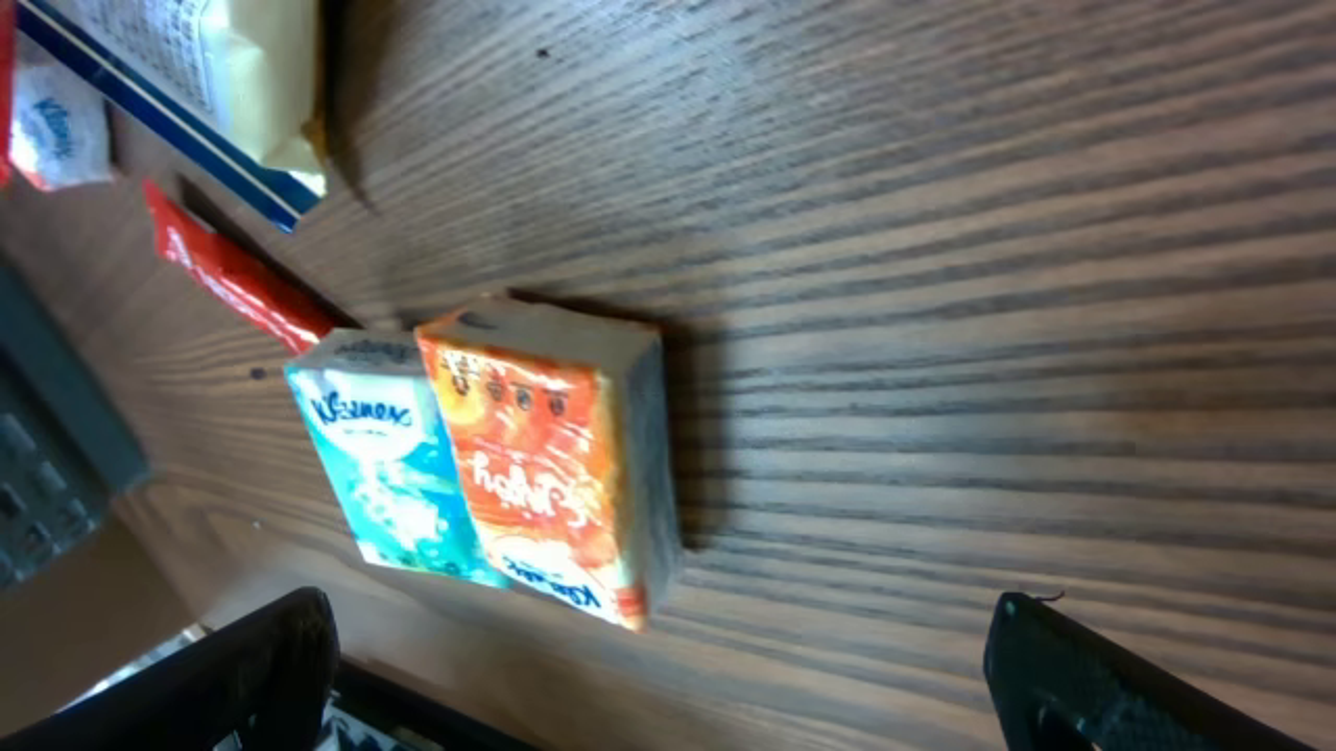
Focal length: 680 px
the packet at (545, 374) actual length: 7.1 cm.
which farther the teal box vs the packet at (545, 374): The teal box.
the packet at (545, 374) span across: 4.8 cm.
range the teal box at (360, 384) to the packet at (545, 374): 6.5 cm.
